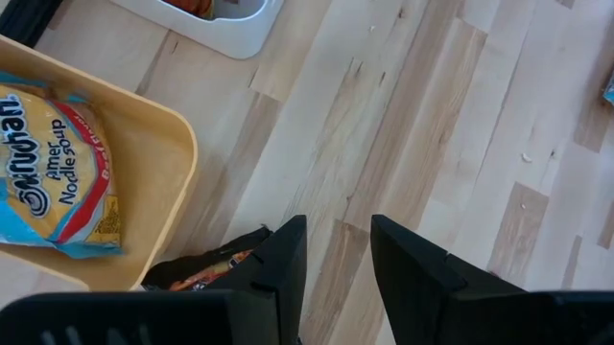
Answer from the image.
If x were measured rightward from the left edge, which of the dark red-black Maruchan packet near [186, 273] and the image centre would have the higher x, the centre or the object?
A. the centre B. the object
Answer:
A.
Would a small rightward shift of the gripper, as seen by the wrist camera, take it away from or toward the dark red-black Maruchan packet near [186, 273]?
A. toward B. away from
Answer:
B.
